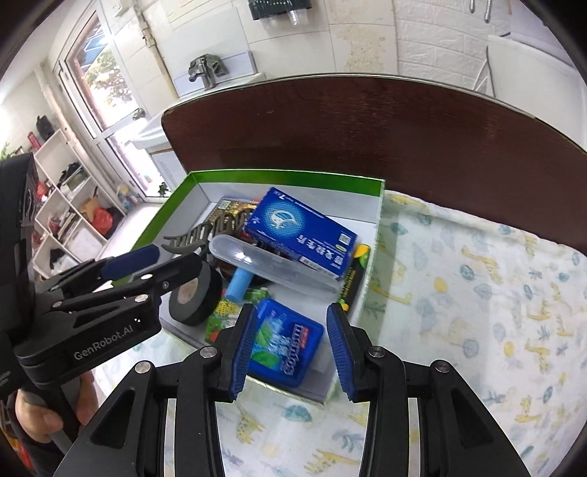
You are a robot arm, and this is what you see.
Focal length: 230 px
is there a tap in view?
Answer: Yes, top left.
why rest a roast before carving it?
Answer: So it keeps more of its juices.
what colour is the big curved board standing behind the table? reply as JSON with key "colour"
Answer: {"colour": "dark brown"}
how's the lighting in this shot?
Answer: The scene is bright and evenly lit, with daylight coming in at the left.
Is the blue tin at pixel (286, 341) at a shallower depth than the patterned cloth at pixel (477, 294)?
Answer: yes
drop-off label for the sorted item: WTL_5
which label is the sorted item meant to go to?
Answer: WTL_5
